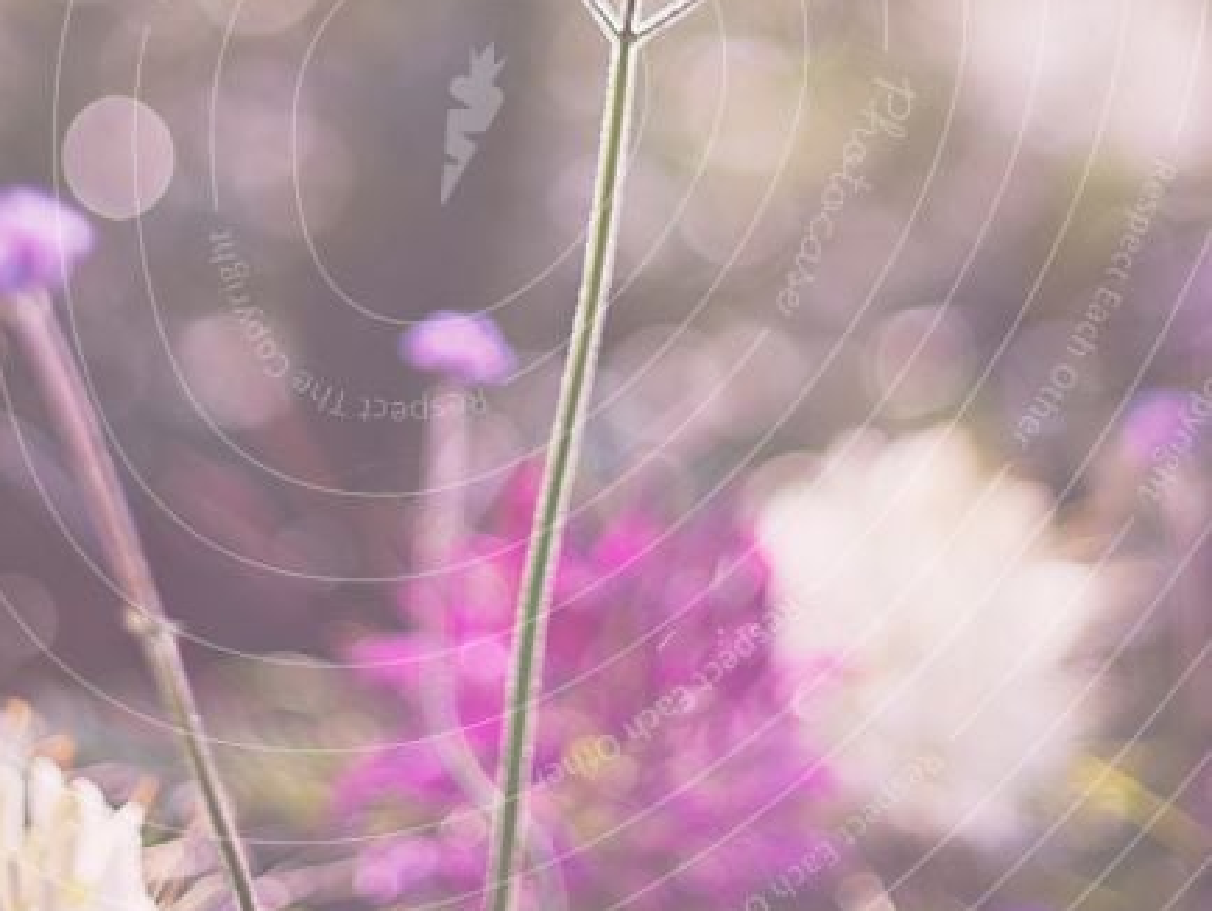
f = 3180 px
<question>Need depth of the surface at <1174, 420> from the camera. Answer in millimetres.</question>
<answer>The surface at <1174, 420> is at a depth of 941 millimetres.</answer>
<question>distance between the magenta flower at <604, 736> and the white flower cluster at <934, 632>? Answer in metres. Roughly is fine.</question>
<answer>In the real scene, the magenta flower at <604, 736> and the white flower cluster at <934, 632> are separated by 0.10 metres, point to point.</answer>
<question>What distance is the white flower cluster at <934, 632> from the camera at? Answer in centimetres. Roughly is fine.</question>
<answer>The white flower cluster at <934, 632> has a depth from the camera of 91 centimetres.</answer>
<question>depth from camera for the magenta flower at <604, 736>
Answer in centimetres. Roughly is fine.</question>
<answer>From the lens, the magenta flower at <604, 736> is about 90 centimetres away.</answer>
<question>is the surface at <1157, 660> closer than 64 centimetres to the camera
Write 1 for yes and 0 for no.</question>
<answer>0</answer>
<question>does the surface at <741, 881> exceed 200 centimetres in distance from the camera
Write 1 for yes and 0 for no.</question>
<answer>0</answer>
